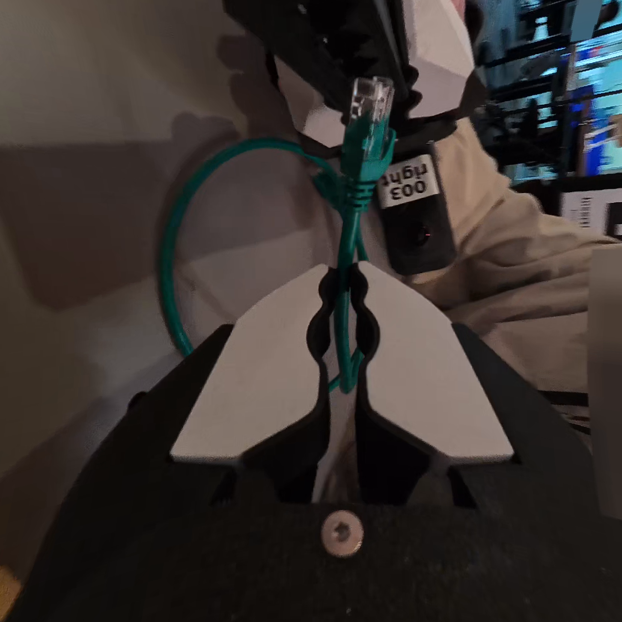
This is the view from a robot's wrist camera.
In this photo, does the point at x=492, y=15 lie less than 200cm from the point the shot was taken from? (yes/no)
no
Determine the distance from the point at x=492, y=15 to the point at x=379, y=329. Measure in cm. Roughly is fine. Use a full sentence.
In the real scene, the point at x=492, y=15 and the point at x=379, y=329 are separated by 473cm, point to point.
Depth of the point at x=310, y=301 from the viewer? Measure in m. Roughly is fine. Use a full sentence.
Seen from the camera, the point at x=310, y=301 lies at a depth of 0.10m.
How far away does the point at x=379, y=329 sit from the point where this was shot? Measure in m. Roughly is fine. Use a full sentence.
From where the picture was taken, the point at x=379, y=329 is about 0.09m away.
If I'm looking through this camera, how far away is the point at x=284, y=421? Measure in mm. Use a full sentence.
Relative to the camera, the point at x=284, y=421 sits at a depth of 71mm.
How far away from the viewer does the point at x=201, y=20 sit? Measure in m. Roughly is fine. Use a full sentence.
Along the camera's viewing axis, the point at x=201, y=20 is 0.19m out.
